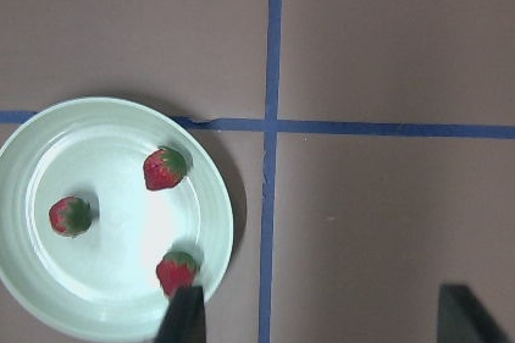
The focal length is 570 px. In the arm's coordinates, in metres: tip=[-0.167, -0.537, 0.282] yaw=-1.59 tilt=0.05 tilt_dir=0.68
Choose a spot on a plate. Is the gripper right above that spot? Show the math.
Plate: at (90, 286)
Going straight down, the gripper lands at: (316, 156)
Gap right in the image ≈ -0.188 m
Gap up in the image ≈ -0.107 m
Image right, in the arm's axes = (cos(yaw), sin(yaw)) = (cos(-1.59), sin(-1.59)) = (-0.019, -1.000)
Image up, in the arm's axes = (-sin(yaw), cos(yaw)) = (1.000, -0.019)
Move = gap right × image right + gap up × image up = -0.188 × (-0.019, -1.000) + (-0.107) × (1.000, -0.019) = (-0.103, 0.190) m
Goal = tip + move = (-0.167, -0.537) + (-0.103, 0.190) = (-0.270, -0.347) m
Distance to move = √((-0.103)² + 0.190²) = 0.216 m
Lined up (within 0.02 m)? 0.216 ≥ 0.02, so no
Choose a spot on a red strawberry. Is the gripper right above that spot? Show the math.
Red strawberry: at (164, 165)
Going straight down, the gripper lands at: (316, 156)
Gap right in the image ≈ -0.114 m
Gap up in the image ≈ -0.002 m
Image right, in the arm's axes = (cos(yaw), sin(yaw)) = (cos(-1.59), sin(-1.59)) = (-0.019, -1.000)
Image up, in the arm's axes = (-sin(yaw), cos(yaw)) = (1.000, -0.019)
Move = gap right × image right + gap up × image up = -0.114 × (-0.019, -1.000) + (-0.002) × (1.000, -0.019) = (0.000, 0.114) m
Goal = tip + move = (-0.167, -0.537) + (0.000, 0.114) = (-0.167, -0.423) m
Distance to move = √(0.000² + 0.114²) = 0.114 m
Lined up (within 0.02 m)? 0.114 ≥ 0.02, so no
